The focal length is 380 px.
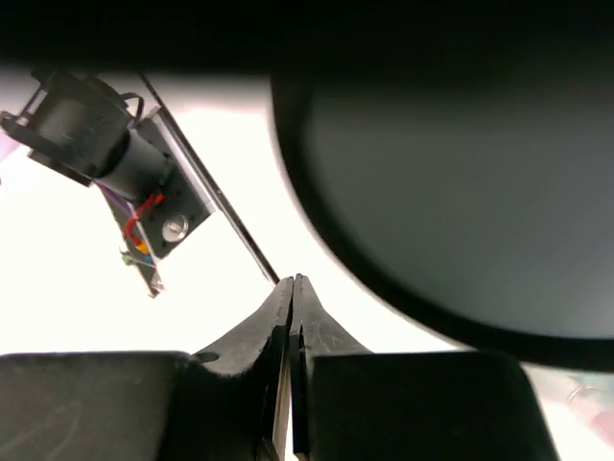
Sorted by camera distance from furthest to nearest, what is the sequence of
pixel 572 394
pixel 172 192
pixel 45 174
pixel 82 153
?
pixel 45 174
pixel 172 192
pixel 82 153
pixel 572 394

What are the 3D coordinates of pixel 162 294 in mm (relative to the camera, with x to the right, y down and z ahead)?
(-144, 60, 372)

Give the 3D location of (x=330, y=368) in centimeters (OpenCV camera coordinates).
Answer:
(0.2, 1.1, 3.2)

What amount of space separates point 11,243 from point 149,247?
0.285m

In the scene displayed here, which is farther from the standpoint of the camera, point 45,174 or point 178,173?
point 45,174

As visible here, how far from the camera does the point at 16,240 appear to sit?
528 millimetres

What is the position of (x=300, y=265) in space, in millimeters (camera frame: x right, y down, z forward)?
(-7, 27, 315)

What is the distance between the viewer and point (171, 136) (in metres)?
0.448

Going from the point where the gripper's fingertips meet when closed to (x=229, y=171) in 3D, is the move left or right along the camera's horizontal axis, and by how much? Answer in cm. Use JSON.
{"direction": "left", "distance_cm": 7.6}

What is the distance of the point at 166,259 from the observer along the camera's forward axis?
0.385 meters

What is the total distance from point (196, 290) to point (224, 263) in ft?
0.122

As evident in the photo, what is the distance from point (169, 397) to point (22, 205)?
669 millimetres

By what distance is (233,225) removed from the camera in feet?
1.193

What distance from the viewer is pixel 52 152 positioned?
302mm

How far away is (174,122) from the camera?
466 mm

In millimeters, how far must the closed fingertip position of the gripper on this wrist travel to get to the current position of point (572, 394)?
180

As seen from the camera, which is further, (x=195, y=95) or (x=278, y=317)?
(x=195, y=95)

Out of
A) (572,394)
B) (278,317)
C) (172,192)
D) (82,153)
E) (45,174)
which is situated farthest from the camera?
(45,174)

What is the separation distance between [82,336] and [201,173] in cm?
21.5

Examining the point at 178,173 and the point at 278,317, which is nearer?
the point at 278,317

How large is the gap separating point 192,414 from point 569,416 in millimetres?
248

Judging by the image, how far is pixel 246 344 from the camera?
0.264 ft

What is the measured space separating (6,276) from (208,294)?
0.357m

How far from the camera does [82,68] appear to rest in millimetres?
309

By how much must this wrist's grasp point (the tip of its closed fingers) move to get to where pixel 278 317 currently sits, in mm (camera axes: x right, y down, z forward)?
(-3, 2, -52)

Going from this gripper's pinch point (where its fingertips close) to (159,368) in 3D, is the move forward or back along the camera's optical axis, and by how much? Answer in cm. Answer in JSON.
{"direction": "back", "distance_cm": 11.7}

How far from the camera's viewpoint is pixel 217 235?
1.200ft
